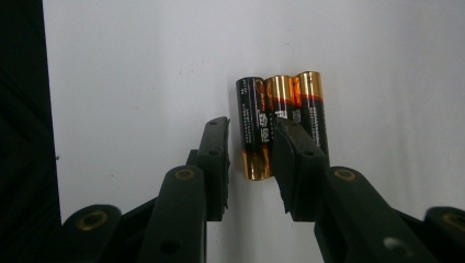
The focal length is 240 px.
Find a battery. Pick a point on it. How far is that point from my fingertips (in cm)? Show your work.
Where the fingertips would meet: at (250, 145), depth ≈ 11.2 cm
Battery: at (252, 99), depth ≈ 11.7 cm
Forward = object depth - fingertip depth = 11.7 - 11.2 = 0.5 cm
Right of the fingertips ≈ 0.1 cm
Down from the fingertips ≈ -2.2 cm
Distance = sqrt(forward^2 + right^2 + down^2) = sqrt(0.5^2 + 0.1^2 + (-2.2)^2) = 2.3 cm
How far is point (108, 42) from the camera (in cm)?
12.8
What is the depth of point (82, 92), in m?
0.13
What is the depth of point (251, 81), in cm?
11.7
